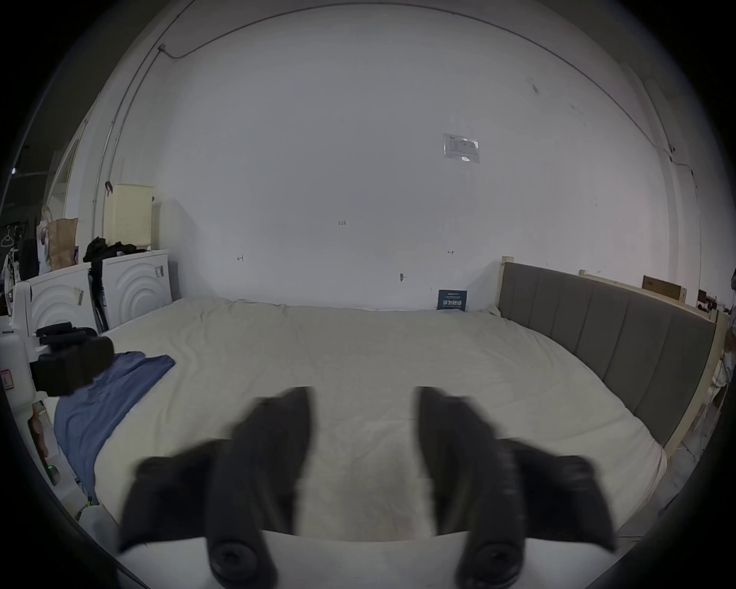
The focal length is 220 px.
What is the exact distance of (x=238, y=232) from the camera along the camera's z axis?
1.147m

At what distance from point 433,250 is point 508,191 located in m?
0.629

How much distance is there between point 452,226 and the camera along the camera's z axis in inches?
43.82

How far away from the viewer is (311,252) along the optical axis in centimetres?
116.5

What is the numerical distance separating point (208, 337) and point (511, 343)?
1.135 m

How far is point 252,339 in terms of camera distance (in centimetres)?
69.8

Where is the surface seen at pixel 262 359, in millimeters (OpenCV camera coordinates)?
(-313, 190, 576)

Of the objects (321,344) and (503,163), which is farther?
(503,163)

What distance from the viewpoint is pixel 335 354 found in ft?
2.145

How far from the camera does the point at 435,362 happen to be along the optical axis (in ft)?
2.019

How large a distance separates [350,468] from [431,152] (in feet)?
4.474

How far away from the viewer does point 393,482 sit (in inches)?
10.01

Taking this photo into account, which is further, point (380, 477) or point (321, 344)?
point (321, 344)

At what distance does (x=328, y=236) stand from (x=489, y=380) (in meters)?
1.005

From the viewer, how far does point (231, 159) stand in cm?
103.8

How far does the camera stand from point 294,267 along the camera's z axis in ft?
3.894

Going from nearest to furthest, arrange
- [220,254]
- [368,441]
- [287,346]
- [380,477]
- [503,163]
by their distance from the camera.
[380,477]
[368,441]
[287,346]
[503,163]
[220,254]

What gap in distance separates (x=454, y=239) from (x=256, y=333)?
1.079 metres

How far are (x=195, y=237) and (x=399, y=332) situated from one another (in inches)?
57.06

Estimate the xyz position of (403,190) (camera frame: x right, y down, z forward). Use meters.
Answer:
(0.188, -0.562, 1.079)

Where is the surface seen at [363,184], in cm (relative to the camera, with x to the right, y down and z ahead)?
(-2.6, -59.7, 107.7)

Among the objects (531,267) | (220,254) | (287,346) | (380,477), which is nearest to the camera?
(380,477)

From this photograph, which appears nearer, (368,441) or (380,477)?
(380,477)
